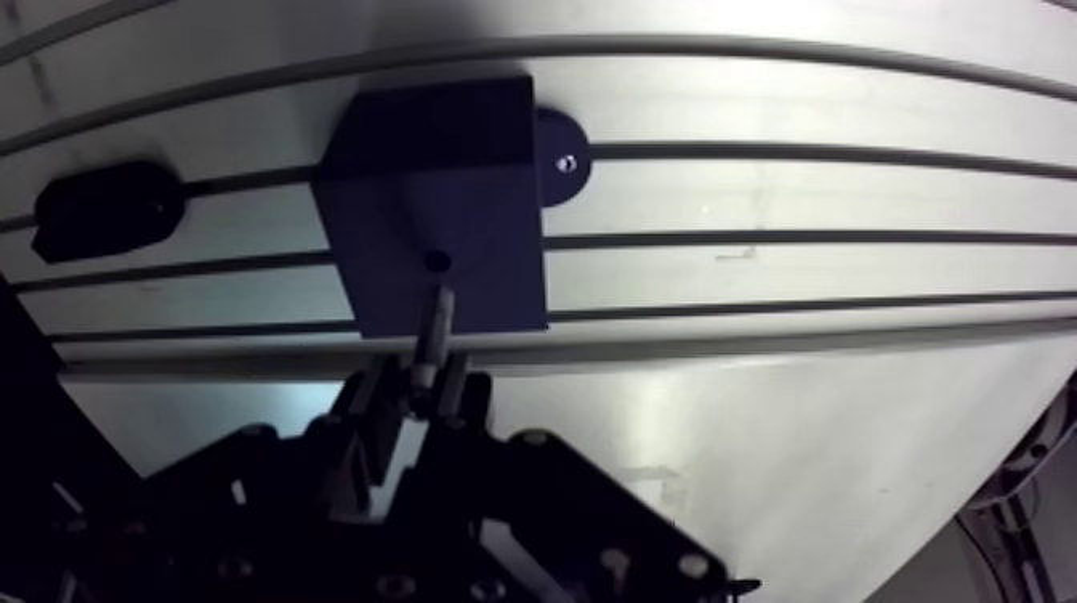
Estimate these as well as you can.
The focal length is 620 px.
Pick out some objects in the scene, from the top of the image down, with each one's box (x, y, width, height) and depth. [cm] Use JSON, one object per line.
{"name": "black plastic part", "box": [311, 75, 237, 263], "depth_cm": 19.2}
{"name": "black plastic part", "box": [32, 160, 156, 103], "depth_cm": 25.3}

